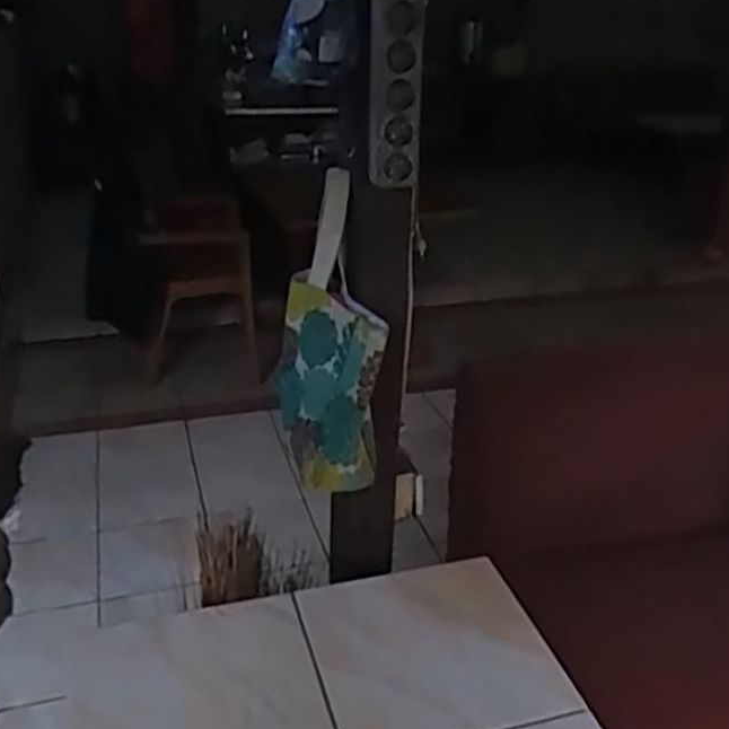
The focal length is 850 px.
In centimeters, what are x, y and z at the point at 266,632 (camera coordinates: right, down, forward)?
(-13.0, 35.7, 115.6)

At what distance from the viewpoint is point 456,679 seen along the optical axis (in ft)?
3.432

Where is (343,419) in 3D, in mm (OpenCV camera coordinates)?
(-26, 68, 1076)

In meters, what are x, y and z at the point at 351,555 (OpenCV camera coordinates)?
(-0.019, 0.283, 1.276)

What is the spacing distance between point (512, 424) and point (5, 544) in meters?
1.411

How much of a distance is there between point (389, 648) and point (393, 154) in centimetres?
61.8

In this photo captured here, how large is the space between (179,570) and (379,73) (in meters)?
1.469

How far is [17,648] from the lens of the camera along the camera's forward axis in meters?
1.896

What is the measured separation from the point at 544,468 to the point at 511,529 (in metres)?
0.156

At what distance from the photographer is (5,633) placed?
193.5cm

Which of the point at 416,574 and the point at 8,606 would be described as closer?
the point at 416,574

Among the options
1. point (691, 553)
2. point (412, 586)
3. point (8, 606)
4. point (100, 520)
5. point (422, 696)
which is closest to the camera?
point (422, 696)

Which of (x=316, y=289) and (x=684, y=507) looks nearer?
(x=316, y=289)

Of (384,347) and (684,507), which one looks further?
(684,507)

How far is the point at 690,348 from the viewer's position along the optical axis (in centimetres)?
213.6

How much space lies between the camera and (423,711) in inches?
39.53

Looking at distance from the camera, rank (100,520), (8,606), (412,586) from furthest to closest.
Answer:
(100,520) → (8,606) → (412,586)

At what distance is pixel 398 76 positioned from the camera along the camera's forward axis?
3.274 ft

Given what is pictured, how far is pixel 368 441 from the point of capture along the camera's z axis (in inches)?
43.89

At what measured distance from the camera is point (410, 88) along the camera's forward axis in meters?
1.001

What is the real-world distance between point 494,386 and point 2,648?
1.240 metres

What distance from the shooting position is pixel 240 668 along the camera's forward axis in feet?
3.705

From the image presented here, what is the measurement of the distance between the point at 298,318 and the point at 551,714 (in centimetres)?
57.1
